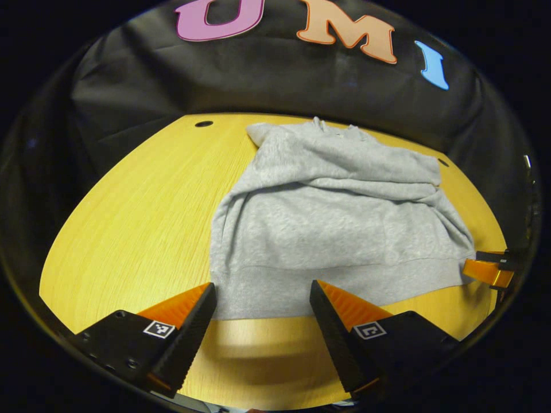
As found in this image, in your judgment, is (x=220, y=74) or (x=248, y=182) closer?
(x=248, y=182)

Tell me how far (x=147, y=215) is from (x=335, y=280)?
0.811ft

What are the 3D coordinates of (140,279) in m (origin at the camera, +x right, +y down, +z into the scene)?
(-0.143, 0.088, 0.143)

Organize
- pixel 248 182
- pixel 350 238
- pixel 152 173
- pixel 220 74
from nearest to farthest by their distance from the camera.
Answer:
pixel 350 238 → pixel 248 182 → pixel 152 173 → pixel 220 74

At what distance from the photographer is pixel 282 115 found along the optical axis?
0.526 m

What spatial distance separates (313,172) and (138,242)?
10.08 inches

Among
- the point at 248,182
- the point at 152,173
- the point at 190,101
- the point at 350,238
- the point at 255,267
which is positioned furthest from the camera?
the point at 190,101

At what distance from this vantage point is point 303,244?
195 mm

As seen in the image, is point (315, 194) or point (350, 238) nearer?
point (350, 238)

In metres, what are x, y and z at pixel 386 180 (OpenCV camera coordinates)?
(0.185, -0.050, 0.263)

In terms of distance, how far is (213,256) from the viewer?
0.574 feet

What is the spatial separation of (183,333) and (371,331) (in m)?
0.100

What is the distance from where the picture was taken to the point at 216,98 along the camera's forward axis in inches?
18.92

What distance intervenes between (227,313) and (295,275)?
0.254 ft

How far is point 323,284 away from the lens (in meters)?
0.140

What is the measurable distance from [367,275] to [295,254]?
8.3 cm

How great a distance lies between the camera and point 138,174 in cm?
27.3

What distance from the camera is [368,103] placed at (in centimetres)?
43.6

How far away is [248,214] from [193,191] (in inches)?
3.81

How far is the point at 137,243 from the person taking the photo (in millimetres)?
174

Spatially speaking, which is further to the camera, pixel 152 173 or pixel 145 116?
pixel 145 116

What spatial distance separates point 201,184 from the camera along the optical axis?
258 mm

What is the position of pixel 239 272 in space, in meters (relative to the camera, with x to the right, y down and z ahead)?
(-0.034, 0.072, 0.164)
